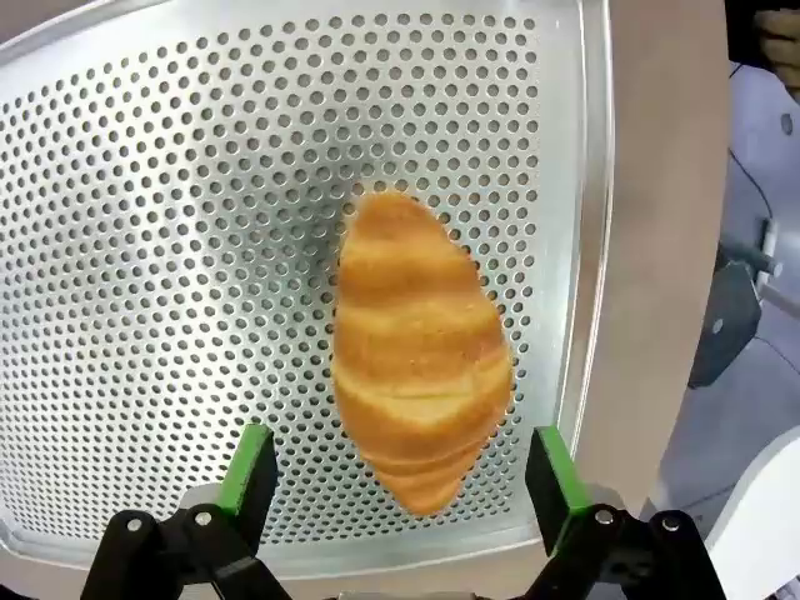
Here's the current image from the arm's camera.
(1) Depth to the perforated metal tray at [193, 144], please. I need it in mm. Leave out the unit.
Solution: 147
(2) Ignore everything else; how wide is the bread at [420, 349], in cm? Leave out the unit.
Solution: 6.3
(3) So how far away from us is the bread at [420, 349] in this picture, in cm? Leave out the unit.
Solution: 14.4
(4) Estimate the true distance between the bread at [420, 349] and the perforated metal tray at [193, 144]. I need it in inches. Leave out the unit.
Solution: 4.4
